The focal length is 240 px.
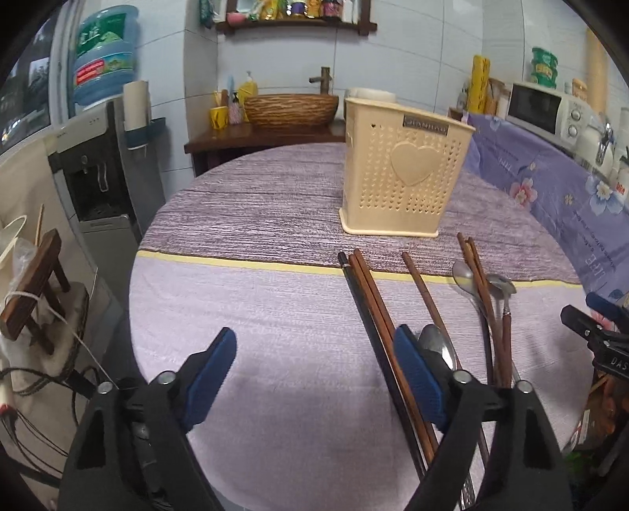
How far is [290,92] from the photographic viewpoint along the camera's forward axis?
0.976 m

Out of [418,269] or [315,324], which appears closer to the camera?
[315,324]

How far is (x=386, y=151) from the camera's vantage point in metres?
0.214

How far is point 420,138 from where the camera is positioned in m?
0.202

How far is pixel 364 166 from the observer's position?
0.226m

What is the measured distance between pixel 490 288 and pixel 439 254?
77mm

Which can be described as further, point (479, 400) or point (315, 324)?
point (315, 324)

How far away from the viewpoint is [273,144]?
2.430 ft

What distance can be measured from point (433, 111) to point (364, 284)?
1352 mm

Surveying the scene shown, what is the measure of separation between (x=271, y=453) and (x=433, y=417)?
0.102 meters

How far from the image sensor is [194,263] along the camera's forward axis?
23.3 centimetres

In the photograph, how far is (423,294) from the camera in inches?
8.32

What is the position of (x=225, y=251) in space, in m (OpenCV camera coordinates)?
(-0.097, -0.013, 0.249)

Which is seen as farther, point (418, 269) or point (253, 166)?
point (253, 166)

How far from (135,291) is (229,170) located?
1.069 ft

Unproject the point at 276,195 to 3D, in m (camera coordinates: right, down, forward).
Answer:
(-0.058, -0.104, 0.354)

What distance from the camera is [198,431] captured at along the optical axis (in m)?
0.114

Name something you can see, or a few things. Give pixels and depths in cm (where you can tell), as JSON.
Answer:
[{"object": "cream perforated utensil holder", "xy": [401, 173], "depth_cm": 22.9}, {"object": "water dispenser", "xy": [98, 169]}, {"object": "wooden stool", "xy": [35, 283]}]
